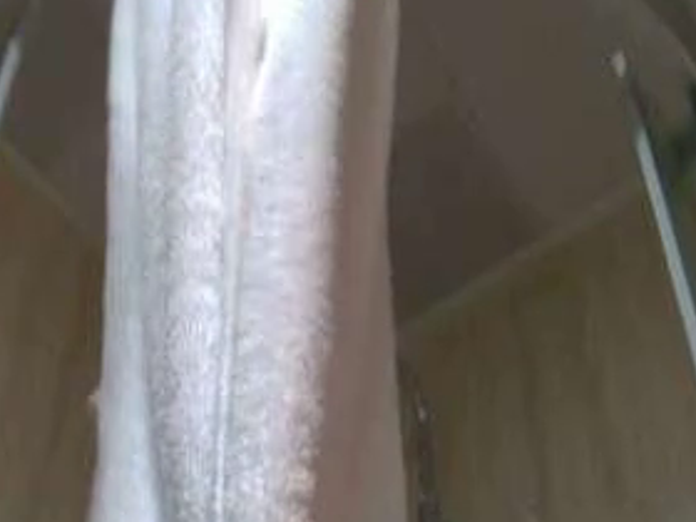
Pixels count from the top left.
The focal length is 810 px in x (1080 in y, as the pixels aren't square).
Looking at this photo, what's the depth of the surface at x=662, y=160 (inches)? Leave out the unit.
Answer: 28.3
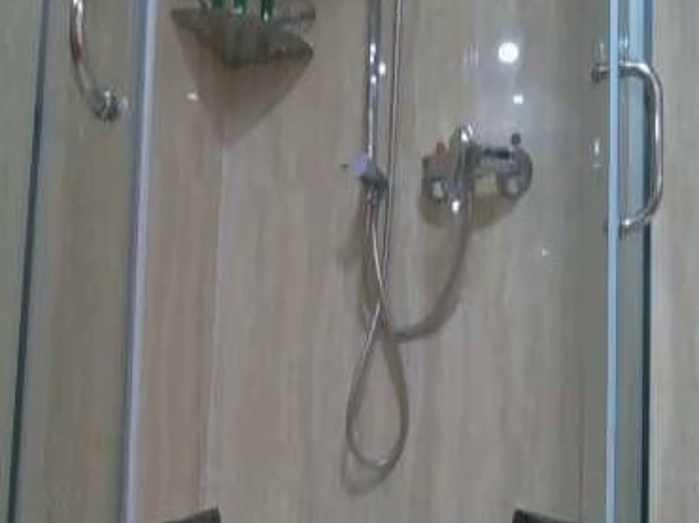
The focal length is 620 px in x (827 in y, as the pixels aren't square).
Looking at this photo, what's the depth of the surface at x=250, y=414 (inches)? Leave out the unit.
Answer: 50.5
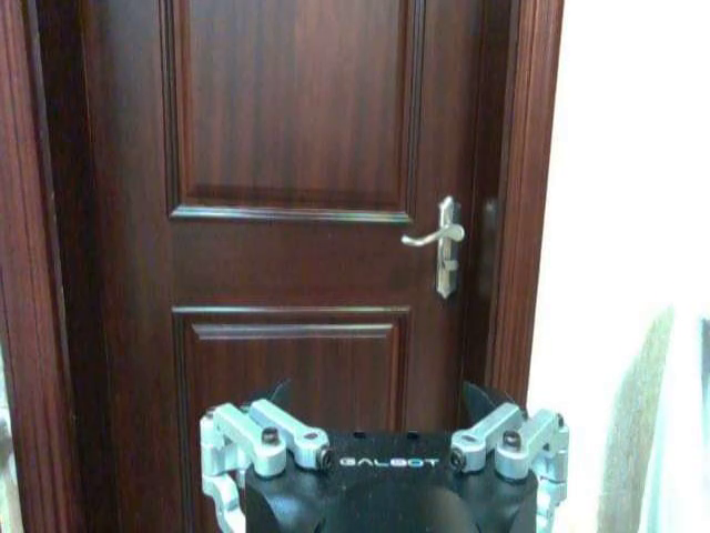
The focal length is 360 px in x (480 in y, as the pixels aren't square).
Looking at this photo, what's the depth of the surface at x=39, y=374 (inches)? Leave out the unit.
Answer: 22.7
